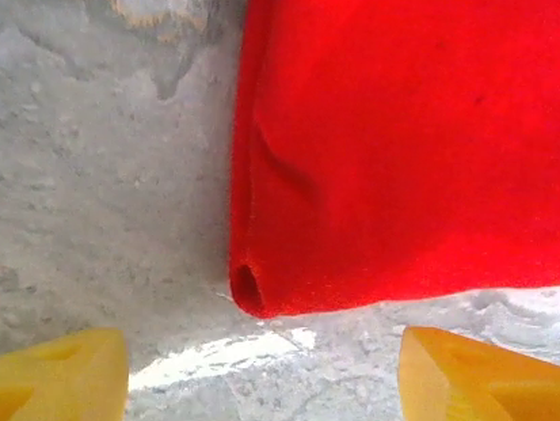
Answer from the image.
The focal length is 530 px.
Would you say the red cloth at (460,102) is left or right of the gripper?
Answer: right
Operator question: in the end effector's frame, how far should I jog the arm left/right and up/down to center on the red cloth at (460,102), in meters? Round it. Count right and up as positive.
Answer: (0.05, 0.03)
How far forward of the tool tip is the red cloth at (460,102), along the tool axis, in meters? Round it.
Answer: 0.05
